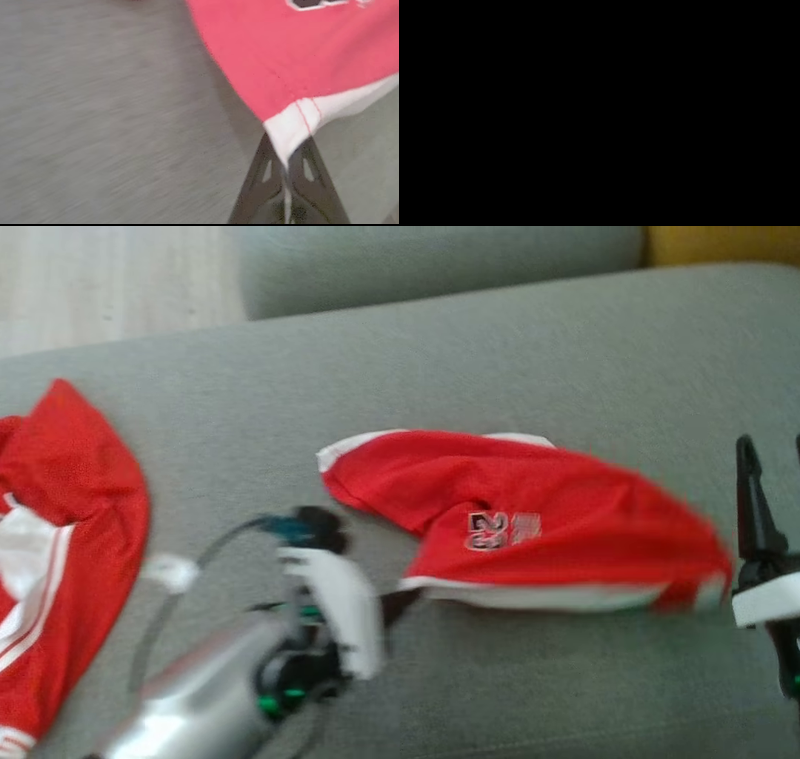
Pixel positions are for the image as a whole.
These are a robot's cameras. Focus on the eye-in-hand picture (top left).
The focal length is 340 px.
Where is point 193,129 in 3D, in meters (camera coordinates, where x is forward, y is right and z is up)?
(0.165, -0.002, -0.008)

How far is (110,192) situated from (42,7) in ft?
0.253

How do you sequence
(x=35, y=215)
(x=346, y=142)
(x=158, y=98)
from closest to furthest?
(x=35, y=215) → (x=158, y=98) → (x=346, y=142)

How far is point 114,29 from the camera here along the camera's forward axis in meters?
0.158

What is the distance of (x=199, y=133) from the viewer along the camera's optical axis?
0.166m

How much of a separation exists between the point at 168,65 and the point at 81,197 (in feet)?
0.216

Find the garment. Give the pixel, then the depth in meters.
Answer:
(293,12), 0.147 meters

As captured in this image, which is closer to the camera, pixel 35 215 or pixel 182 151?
pixel 35 215

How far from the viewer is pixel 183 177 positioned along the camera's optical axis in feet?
0.525

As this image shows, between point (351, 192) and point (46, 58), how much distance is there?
186 mm

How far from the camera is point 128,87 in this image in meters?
0.156

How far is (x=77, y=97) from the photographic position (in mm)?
147

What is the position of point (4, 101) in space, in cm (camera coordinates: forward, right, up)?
(13.7, -6.7, 0.4)

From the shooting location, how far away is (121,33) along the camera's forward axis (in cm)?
15.8

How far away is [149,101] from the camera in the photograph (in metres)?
0.159

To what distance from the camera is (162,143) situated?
0.158 m

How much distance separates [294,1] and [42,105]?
0.111m

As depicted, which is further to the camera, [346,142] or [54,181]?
[346,142]
